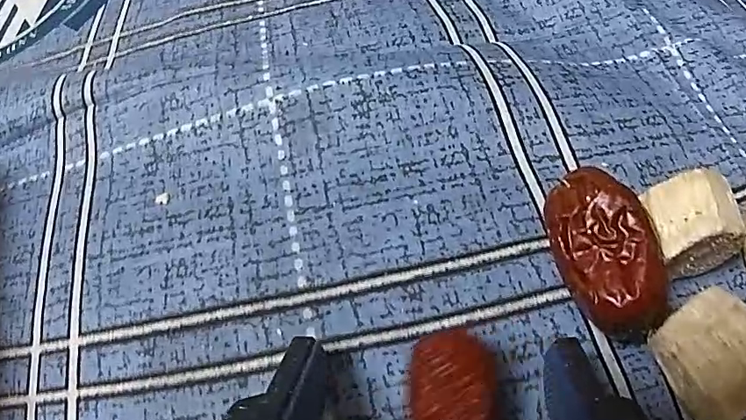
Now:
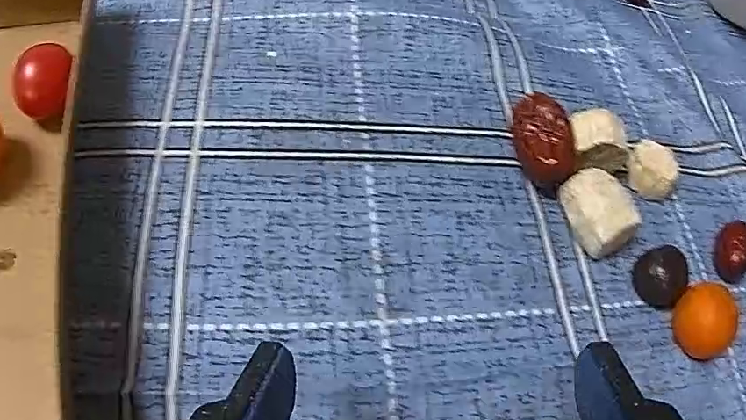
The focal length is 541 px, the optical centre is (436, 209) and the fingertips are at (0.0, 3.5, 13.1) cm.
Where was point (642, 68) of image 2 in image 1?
[722, 63]
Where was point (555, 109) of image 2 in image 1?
[617, 195]
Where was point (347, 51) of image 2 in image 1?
[272, 163]
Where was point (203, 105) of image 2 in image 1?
[76, 308]
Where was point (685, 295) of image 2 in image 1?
out of view
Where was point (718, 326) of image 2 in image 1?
out of view
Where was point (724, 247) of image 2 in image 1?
out of view
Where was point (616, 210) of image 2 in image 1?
out of view
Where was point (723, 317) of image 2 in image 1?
out of view
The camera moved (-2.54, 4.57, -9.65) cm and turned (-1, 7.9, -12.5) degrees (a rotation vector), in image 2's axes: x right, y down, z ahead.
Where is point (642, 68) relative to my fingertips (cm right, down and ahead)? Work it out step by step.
Match in image 1: (722, 63)
Lens distortion: too large to triangulate
Depth by eye ≈ 30.0 cm
Right of the camera ≈ 12.4 cm
Down from the camera ≈ -8.4 cm
From the fingertips = (right, down, depth) − fingertips = (12.4, -8.4, 30.0) − (0.0, 3.5, 13.1) = (12.4, -11.9, 16.9) cm
Between the fingers? no
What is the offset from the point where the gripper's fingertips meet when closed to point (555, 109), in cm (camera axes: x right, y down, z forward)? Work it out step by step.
Match in image 1: (617, 195)
Lens distortion: small
Corrected for the turn = (617, 195) rotated by (1, -7.9, 12.5) degrees = (538, 216)
Shift in y = 216 − 109 = 107 px
Pixels from centre = 216 − 209 = 7 px
Depth = (focal length × move down − pixels from centre × move ahead) ÷ shift = (541 × 4.57 − 7 × (-9.65)) ÷ 107 = (2472.37 − (-67.55)) ÷ 107 = 2539.92 ÷ 107 = 23.7 cm
Right of the camera ≈ 5.4 cm
Down from the camera ≈ -4.5 cm
From the fingertips = (right, down, depth) − fingertips = (5.4, -4.5, 23.7) − (0.0, 3.5, 13.1) = (5.4, -8.0, 10.6) cm
Between the fingers? no
